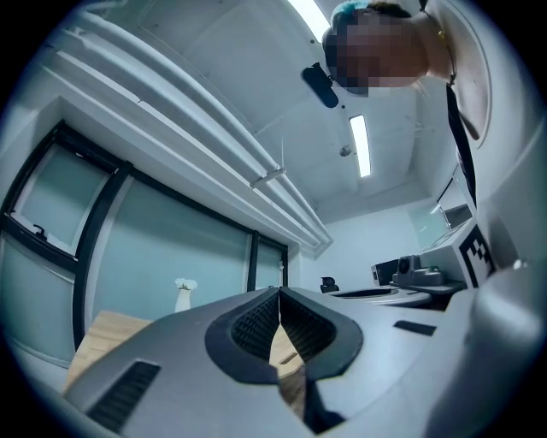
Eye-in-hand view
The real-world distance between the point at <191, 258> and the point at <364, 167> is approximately 275 cm.
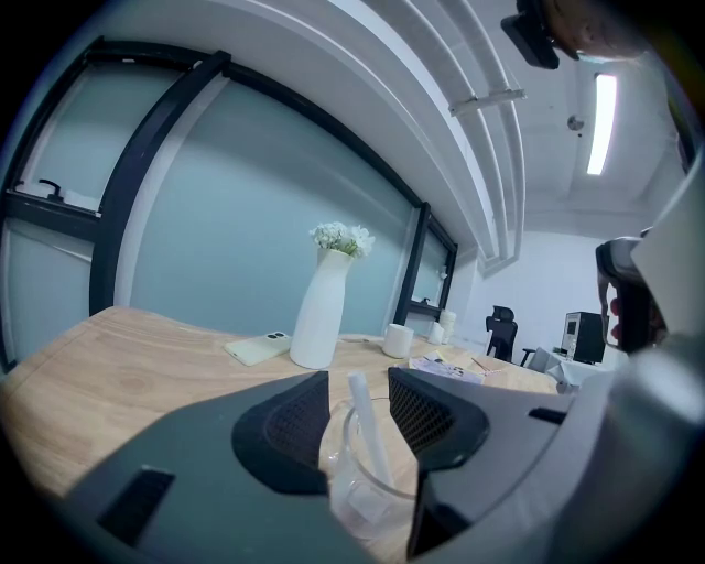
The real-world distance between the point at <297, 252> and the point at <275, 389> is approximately 76 cm.
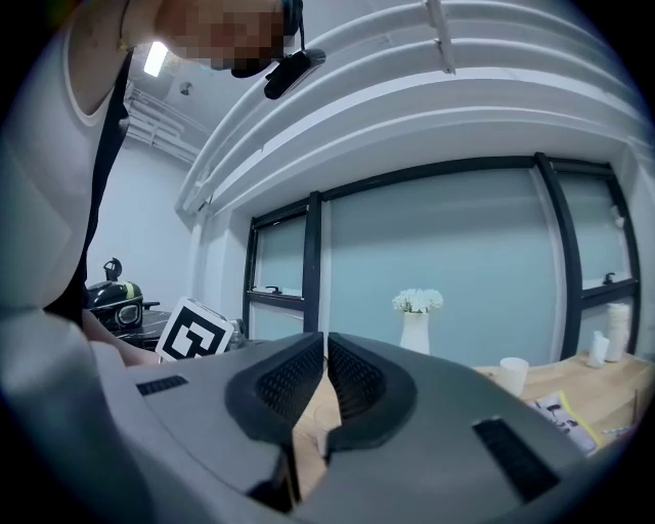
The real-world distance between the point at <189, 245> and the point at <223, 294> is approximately 124 cm.
